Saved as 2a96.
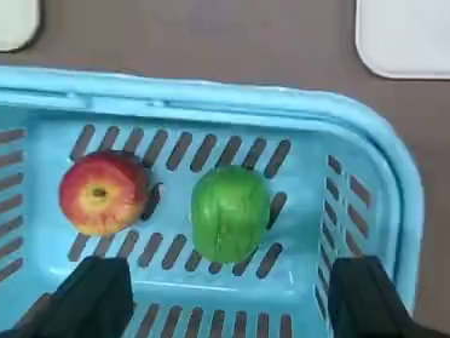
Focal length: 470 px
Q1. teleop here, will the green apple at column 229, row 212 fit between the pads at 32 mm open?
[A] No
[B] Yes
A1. A

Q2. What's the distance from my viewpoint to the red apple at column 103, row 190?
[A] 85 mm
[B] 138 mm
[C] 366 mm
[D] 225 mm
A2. C

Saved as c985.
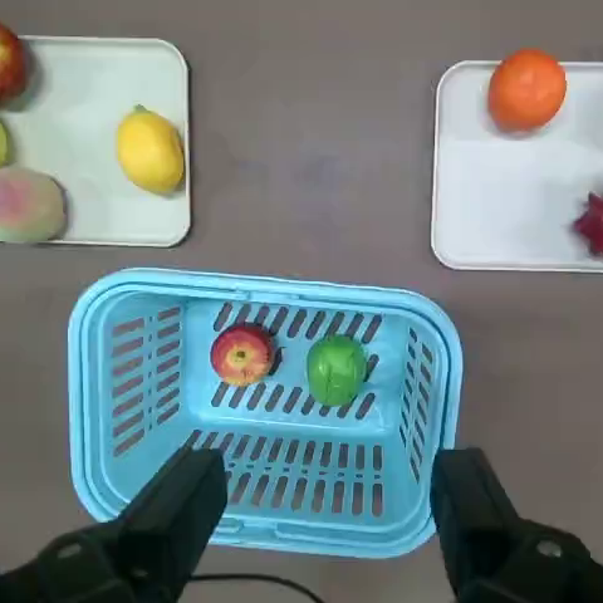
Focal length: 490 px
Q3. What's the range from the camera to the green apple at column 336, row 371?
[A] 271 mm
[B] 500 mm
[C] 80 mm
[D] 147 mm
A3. B

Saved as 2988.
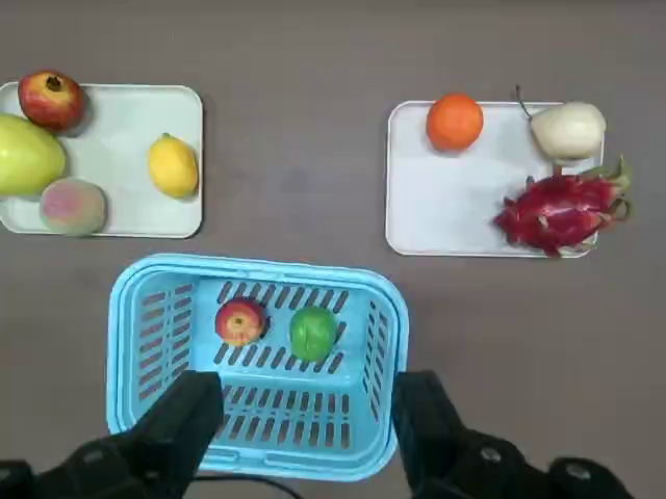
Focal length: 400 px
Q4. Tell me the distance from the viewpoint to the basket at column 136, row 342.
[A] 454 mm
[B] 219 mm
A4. A

